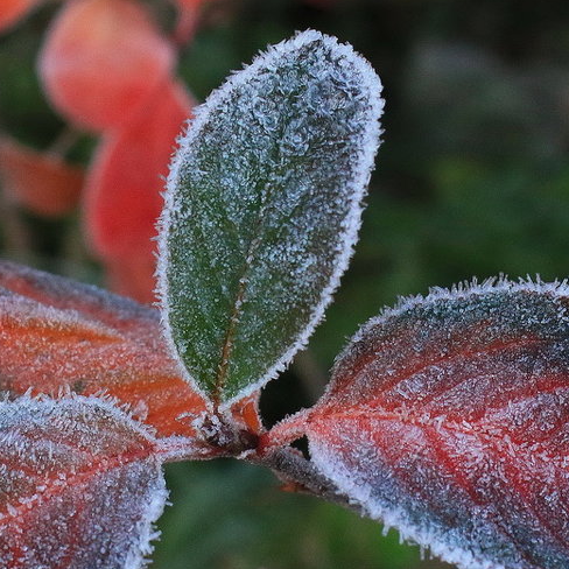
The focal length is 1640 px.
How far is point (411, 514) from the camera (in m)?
0.133
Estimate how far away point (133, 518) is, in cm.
14.1
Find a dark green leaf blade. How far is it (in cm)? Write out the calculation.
Location: (264, 211)
Edges: (205, 395), (323, 35)
Span in the image = √((323 − 205)² + (395 − 35)²) = 379 px
Real span ≈ 3.3 cm
Distance = focal length × real span / span in the image = 1640 × 3.3 / 379 = 14.3 cm
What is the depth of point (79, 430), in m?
0.146
